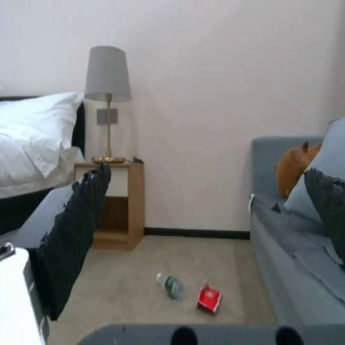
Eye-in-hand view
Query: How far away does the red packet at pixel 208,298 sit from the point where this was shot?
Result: 0.98 metres
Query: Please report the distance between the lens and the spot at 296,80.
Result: 1.64 metres
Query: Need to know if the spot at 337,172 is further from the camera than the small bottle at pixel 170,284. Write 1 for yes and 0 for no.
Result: 0
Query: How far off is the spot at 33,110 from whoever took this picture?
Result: 1.75 metres
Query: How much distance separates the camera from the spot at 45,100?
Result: 1.83 metres
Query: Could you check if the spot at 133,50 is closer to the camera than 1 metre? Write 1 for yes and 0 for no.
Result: 0
